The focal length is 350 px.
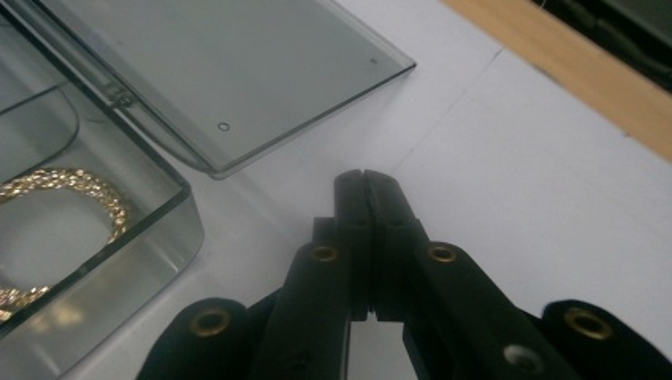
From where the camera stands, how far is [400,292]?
0.261 ft

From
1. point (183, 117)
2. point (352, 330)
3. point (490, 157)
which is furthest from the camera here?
point (490, 157)

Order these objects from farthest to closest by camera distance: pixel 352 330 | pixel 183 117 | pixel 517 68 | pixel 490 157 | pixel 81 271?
pixel 517 68, pixel 490 157, pixel 183 117, pixel 352 330, pixel 81 271

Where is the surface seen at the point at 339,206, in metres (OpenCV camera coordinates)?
(0.001, 0.004, 0.089)

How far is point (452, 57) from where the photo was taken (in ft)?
0.591

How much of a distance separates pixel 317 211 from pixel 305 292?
0.218 feet

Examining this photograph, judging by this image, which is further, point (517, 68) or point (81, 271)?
point (517, 68)

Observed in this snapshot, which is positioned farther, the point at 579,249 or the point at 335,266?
the point at 579,249

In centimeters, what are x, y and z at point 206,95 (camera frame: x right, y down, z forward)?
(-5.2, -3.8, 14.0)

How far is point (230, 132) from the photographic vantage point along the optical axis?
13.4cm

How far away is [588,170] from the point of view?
164mm

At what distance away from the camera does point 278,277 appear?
0.114 meters

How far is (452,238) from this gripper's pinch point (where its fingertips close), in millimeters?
44

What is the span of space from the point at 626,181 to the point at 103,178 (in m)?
0.224

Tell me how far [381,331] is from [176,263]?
0.220 ft

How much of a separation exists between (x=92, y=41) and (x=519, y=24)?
9.98 inches

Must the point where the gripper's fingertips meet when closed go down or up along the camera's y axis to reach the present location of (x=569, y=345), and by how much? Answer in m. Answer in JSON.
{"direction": "down", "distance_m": 0.018}

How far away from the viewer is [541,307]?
0.129 meters

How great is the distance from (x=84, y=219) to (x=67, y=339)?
1.68 inches

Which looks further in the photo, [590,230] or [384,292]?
[590,230]

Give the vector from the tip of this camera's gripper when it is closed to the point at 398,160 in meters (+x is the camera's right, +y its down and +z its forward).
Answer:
(0.018, -0.019, 0.032)

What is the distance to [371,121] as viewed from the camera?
0.151 meters

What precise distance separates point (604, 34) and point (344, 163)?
1870mm

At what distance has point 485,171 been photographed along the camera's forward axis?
0.497 ft

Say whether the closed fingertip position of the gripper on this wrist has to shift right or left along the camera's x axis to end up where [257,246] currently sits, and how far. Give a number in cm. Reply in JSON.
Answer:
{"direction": "left", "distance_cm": 3.5}

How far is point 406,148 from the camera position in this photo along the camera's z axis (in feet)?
0.486

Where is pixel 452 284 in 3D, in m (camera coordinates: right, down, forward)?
(0.021, 0.017, 0.062)
